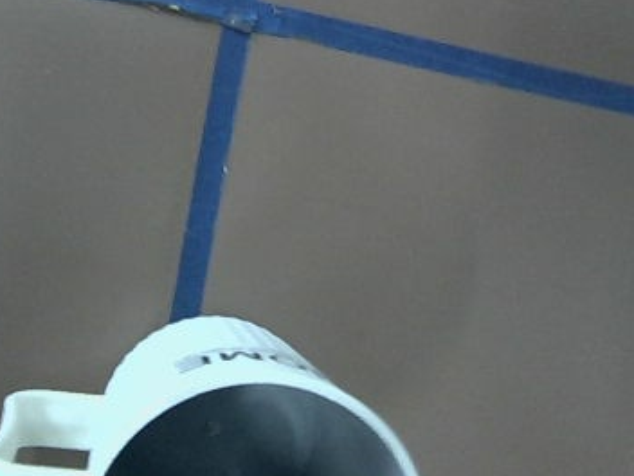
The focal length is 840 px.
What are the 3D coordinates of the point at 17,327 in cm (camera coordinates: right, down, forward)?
(-9.9, 2.9, 26.8)

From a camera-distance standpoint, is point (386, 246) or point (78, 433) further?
point (386, 246)

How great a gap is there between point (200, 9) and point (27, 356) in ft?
0.419

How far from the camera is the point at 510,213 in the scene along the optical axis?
11.88 inches

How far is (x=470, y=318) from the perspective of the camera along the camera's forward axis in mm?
302

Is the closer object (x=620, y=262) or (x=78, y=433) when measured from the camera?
(x=78, y=433)

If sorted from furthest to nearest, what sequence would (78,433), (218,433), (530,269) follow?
1. (530,269)
2. (218,433)
3. (78,433)

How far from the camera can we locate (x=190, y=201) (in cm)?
27.7

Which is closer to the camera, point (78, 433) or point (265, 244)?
point (78, 433)

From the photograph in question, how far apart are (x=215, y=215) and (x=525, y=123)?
4.45 inches

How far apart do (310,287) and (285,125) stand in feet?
0.184

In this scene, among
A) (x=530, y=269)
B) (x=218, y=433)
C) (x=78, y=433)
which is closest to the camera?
(x=78, y=433)

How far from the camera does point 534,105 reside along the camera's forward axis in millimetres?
300

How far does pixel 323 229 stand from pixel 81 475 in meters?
0.128

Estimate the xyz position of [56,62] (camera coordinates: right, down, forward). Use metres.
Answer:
(-0.084, -0.057, 0.264)

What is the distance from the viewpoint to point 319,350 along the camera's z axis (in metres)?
0.291

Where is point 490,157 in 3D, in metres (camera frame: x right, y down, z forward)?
(0.060, -0.028, 0.298)

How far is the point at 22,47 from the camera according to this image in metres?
0.261

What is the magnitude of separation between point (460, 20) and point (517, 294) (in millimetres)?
98

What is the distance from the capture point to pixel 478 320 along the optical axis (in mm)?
302

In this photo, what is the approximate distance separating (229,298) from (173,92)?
0.071 m

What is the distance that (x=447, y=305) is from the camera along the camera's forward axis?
30.0 cm

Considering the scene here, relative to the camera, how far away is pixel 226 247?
28.1 centimetres
